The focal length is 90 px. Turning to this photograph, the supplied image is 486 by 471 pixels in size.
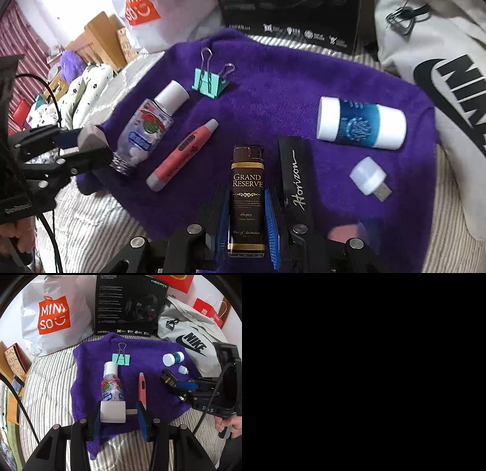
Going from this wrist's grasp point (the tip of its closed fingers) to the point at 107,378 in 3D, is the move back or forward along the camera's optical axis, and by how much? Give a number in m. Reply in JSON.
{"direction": "forward", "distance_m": 0.032}

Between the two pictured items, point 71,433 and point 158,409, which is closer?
point 71,433

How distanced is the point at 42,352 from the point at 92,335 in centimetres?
18.2

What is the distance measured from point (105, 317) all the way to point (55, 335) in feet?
0.503

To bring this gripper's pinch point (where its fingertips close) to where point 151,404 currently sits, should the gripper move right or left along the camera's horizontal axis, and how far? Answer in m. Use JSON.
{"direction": "right", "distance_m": 0.066}

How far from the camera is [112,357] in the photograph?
8.38 inches

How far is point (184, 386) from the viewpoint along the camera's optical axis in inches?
6.64

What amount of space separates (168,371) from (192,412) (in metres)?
0.134

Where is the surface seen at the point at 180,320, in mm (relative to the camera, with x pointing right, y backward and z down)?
(226, -237, -218)

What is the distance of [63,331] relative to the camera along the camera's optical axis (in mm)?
172

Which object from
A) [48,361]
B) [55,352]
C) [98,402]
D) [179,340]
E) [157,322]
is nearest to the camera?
[98,402]

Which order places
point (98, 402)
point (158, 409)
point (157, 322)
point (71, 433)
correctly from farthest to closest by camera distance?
point (157, 322)
point (158, 409)
point (98, 402)
point (71, 433)

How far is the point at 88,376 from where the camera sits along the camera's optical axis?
18.5 cm

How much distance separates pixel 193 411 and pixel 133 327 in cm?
32.4

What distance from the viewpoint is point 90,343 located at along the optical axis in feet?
0.690

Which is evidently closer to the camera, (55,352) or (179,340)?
(55,352)

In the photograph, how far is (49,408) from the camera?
15.1 cm

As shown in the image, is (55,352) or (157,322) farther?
(157,322)

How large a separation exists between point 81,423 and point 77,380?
9.9cm

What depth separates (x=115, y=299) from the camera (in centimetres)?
18.6

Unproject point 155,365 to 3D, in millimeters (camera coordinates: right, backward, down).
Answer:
(98, -238, -38)

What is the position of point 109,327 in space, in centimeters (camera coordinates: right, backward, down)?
(-3.2, -26.9, -17.0)

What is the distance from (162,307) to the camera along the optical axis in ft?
0.746

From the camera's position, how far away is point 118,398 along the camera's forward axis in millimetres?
144

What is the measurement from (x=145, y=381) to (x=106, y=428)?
0.121 m

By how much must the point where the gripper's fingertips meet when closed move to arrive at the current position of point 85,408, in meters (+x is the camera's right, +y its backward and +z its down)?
(-0.053, -0.003, 0.011)

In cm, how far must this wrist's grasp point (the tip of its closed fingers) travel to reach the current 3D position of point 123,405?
3.0
